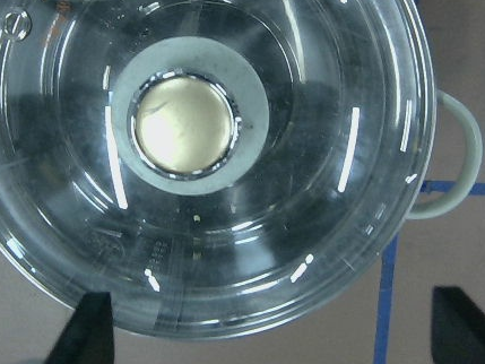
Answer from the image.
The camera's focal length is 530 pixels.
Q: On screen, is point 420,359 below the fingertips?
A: yes
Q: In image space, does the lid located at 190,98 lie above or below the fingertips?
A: above
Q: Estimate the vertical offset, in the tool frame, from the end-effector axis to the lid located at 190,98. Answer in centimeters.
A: up: 5.8cm
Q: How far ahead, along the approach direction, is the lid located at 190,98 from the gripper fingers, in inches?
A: 1.8in
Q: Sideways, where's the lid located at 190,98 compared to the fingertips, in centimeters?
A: left: 2.7cm
